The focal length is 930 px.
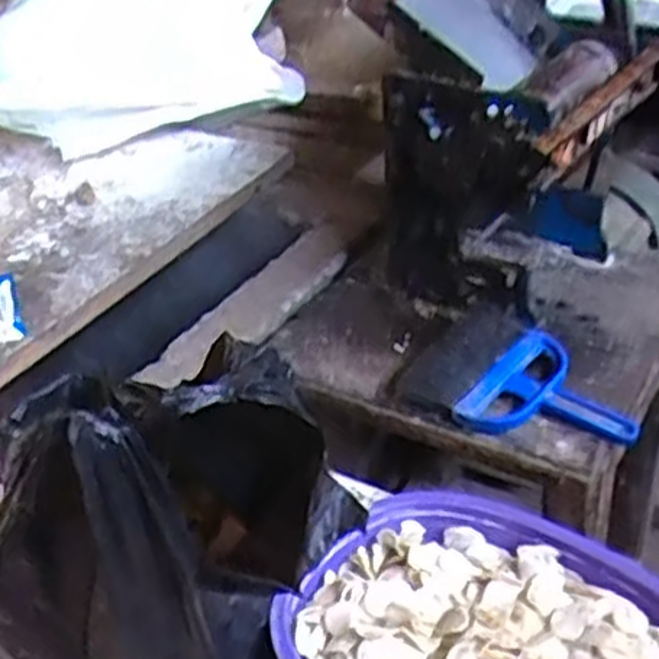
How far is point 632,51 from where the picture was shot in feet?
2.855

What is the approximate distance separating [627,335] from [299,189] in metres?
0.503

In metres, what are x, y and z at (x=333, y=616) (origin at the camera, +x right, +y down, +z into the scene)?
(0.003, 0.192, 0.616)

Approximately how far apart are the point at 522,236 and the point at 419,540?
19.27 inches

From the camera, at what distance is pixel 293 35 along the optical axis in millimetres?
1775

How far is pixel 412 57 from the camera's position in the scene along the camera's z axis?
0.826 metres

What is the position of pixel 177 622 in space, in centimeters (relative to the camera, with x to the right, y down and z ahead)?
(-8.0, 15.4, 48.3)

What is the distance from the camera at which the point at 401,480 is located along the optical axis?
1339 millimetres

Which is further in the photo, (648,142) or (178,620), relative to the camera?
(648,142)

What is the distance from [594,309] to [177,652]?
0.622 meters

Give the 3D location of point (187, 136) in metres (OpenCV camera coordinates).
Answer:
(-0.208, -0.282, 1.387)

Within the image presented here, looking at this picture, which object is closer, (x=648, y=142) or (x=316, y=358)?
(x=316, y=358)

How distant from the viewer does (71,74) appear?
4.385 ft

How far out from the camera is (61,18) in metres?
1.363

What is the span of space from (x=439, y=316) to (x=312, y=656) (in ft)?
1.508

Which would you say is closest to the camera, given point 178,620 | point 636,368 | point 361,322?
point 178,620

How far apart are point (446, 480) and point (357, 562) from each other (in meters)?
0.663

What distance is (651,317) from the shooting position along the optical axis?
93.2 cm

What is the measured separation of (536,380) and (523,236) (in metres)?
0.254

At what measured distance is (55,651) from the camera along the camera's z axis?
51.0 centimetres

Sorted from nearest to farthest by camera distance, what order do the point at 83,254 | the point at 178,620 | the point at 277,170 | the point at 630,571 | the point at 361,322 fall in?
the point at 178,620 → the point at 630,571 → the point at 361,322 → the point at 83,254 → the point at 277,170

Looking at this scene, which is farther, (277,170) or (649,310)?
(277,170)

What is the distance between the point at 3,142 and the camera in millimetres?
1404
